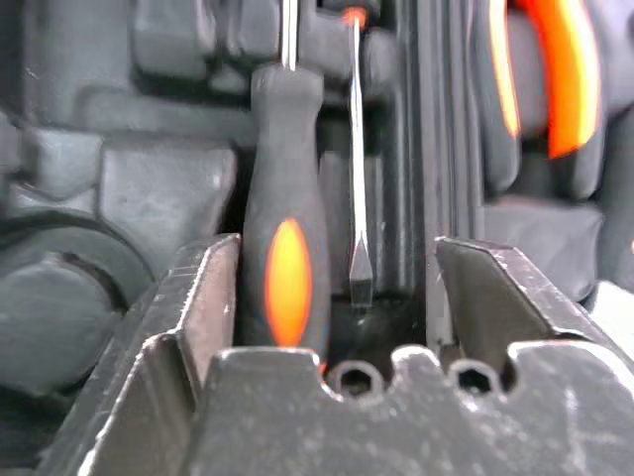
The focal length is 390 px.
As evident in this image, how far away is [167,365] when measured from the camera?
0.205 feet

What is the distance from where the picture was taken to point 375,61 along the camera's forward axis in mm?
127

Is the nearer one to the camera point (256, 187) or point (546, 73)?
point (256, 187)

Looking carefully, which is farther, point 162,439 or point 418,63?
point 418,63

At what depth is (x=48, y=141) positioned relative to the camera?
10.6 cm

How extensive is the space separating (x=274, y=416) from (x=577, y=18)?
6.74 inches

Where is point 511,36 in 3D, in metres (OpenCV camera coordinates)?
(0.073, -0.073, 0.144)

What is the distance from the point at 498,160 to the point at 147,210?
0.110 metres

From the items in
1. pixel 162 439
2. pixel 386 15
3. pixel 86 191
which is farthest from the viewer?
pixel 386 15

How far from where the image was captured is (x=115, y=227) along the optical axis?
0.327 feet

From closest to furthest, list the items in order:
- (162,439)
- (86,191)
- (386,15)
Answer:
(162,439) → (86,191) → (386,15)

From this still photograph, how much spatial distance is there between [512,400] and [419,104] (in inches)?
3.82

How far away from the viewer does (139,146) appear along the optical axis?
10.6cm

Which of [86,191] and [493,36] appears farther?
[493,36]

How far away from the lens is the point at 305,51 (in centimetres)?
12.0

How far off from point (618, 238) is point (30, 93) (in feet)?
0.640

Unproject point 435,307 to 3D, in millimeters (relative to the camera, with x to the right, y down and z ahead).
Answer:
(36, 22, 116)

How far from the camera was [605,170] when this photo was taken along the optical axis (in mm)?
143

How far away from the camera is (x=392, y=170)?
0.126 metres

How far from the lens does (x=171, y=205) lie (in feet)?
0.338

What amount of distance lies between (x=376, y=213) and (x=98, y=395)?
9.3 cm

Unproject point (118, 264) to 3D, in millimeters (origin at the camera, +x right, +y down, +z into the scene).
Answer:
(-51, 8, 102)
